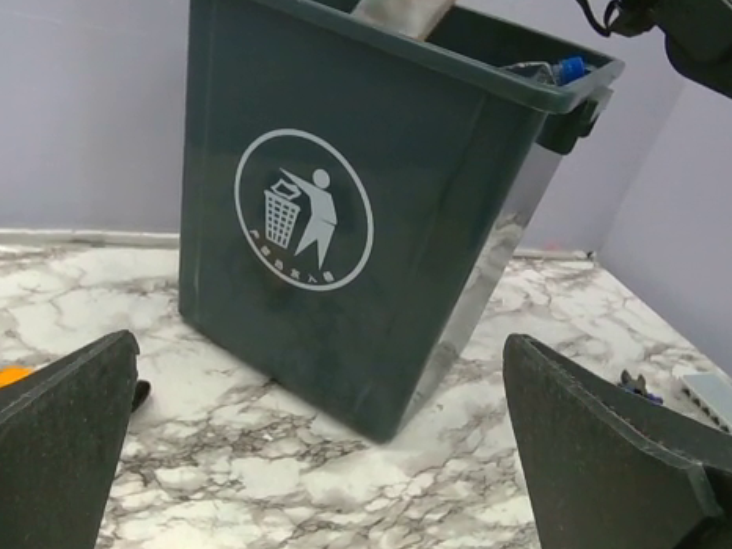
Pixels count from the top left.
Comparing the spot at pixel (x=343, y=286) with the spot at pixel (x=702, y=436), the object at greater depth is the spot at pixel (x=343, y=286).
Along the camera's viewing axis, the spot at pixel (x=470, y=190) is 41 cm out.
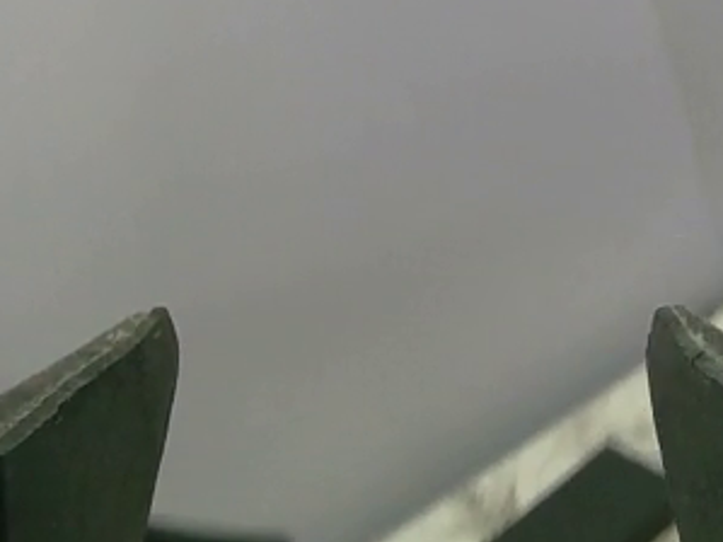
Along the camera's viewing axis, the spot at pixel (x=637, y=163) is 96 cm out.
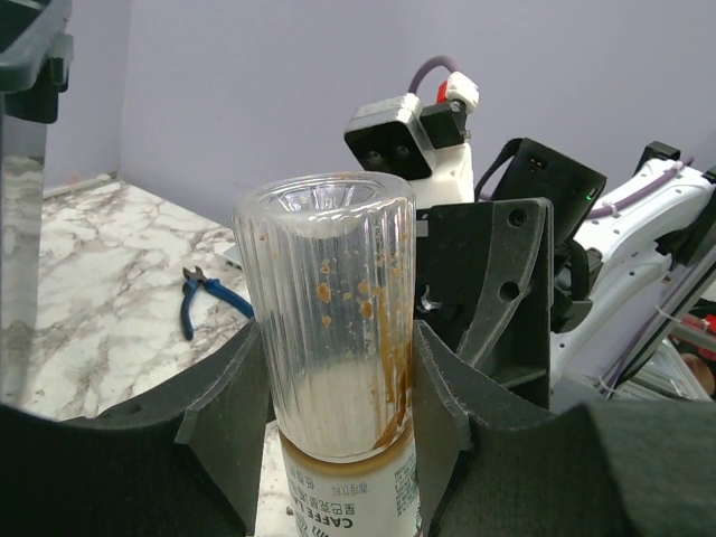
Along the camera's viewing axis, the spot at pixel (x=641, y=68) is 60 cm out.
